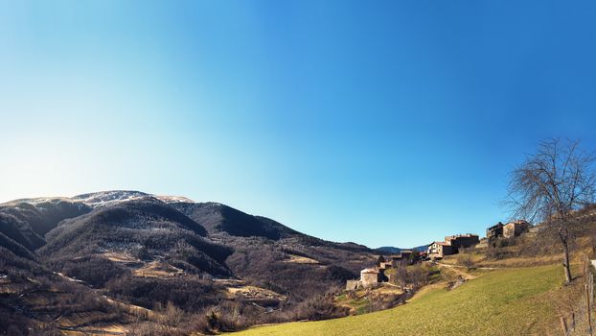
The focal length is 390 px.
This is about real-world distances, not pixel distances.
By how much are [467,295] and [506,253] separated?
42.6 meters

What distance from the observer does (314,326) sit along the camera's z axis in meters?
37.6

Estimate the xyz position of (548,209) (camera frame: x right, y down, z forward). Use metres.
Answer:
(18.09, 3.01, 27.81)

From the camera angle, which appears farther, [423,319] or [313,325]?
[313,325]

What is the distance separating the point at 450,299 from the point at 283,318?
125 feet

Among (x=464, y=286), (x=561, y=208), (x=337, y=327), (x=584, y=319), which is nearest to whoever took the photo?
(x=584, y=319)

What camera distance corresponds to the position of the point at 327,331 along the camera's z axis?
108 ft

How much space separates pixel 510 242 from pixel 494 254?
7835mm

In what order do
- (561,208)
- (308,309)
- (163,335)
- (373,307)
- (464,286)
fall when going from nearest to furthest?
(561,208), (464,286), (163,335), (373,307), (308,309)

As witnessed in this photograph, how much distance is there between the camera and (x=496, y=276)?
41594mm

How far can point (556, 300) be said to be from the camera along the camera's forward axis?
24688 mm

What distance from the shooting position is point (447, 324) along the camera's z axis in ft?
83.8

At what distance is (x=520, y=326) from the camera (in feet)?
71.2

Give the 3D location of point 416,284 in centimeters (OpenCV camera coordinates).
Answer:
(2198, 2163, 7156)

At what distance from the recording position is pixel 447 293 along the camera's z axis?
41.4 meters

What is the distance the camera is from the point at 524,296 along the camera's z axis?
93.0 feet

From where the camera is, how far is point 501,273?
45.4 m

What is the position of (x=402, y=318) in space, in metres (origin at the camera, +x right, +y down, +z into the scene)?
(8.60, 12.29, 31.56)

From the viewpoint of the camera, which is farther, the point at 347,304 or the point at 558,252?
the point at 347,304

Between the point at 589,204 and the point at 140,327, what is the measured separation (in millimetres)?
65241

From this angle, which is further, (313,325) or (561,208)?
(313,325)

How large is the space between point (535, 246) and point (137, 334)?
56201 millimetres

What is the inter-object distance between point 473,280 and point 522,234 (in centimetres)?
4111
